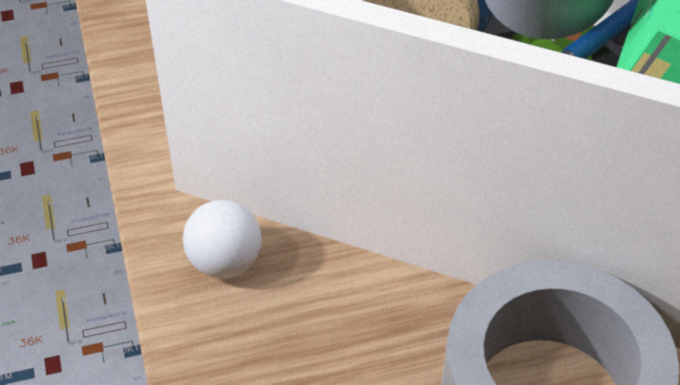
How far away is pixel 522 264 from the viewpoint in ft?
1.980

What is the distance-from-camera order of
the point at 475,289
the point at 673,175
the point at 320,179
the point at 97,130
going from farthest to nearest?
the point at 97,130, the point at 320,179, the point at 475,289, the point at 673,175

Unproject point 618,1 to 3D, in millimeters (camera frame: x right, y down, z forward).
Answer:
(186, -128, 786)

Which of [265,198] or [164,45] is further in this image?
[265,198]

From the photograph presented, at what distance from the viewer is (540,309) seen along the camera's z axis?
608mm

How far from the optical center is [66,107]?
1827 millimetres

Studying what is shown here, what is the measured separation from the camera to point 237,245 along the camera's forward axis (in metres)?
0.628

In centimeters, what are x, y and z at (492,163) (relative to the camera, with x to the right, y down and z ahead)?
(7.5, -1.4, 57.7)

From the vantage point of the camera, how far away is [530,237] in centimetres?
60.7

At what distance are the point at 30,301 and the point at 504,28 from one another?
1.026m

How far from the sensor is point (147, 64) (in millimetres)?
766

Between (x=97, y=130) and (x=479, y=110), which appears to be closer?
(x=479, y=110)

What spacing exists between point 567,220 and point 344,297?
134 mm

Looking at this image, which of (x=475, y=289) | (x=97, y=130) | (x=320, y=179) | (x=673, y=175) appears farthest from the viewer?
(x=97, y=130)

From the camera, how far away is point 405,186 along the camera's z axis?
615mm

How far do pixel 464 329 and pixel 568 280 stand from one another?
62mm

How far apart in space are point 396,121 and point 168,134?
0.147 m

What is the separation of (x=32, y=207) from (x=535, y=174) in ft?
4.101

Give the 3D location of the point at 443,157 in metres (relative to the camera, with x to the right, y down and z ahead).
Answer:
(0.052, -0.017, 0.587)

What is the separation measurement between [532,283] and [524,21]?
0.471 feet

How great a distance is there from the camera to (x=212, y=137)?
646 mm

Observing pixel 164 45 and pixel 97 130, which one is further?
pixel 97 130

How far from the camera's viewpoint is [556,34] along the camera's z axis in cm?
64.6
